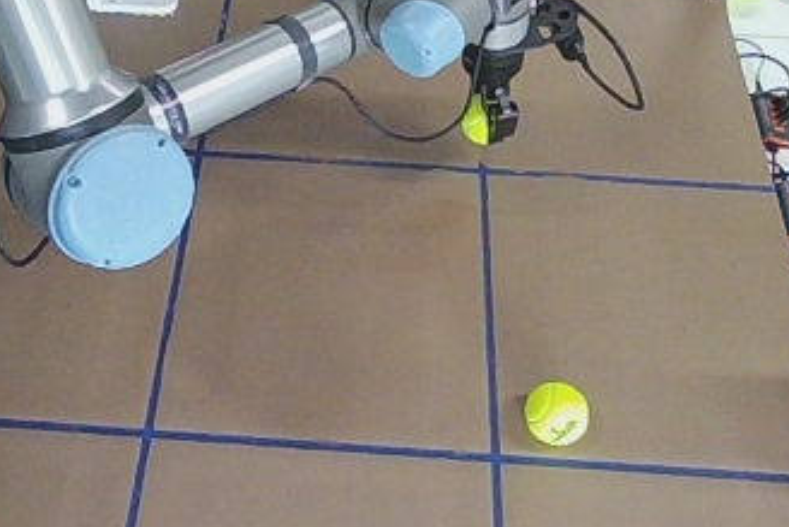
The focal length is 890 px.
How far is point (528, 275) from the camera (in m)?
1.145
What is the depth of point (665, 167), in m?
1.248
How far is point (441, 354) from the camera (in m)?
1.082
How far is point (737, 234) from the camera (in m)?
1.182
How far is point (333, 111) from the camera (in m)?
1.301
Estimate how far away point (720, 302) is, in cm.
112.1
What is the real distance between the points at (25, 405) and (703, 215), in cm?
90.5
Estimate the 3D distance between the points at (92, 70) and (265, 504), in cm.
54.8
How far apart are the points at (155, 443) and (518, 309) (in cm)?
47.2
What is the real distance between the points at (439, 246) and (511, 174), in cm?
16.1
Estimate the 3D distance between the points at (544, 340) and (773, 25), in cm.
84.0
